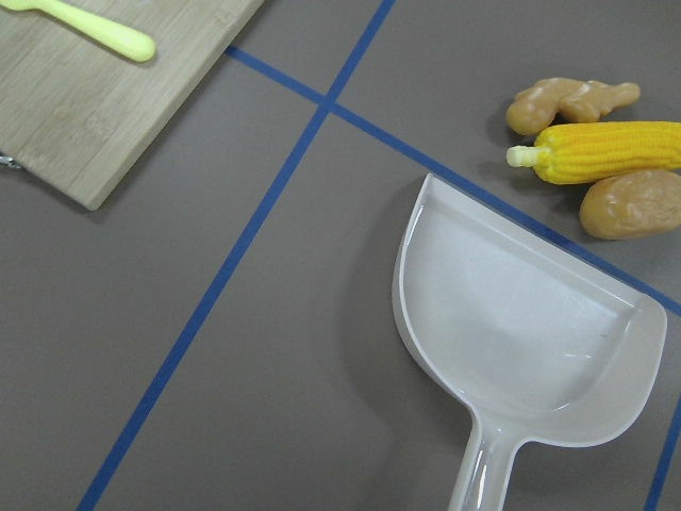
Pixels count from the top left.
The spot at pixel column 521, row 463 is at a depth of 39 cm.
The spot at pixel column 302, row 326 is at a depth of 39 cm.
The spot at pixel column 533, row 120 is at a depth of 42 cm.
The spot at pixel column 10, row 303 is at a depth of 36 cm.
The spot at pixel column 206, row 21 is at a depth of 40 cm.
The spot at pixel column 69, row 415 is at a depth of 35 cm.
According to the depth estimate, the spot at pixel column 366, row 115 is 43 cm from the camera.
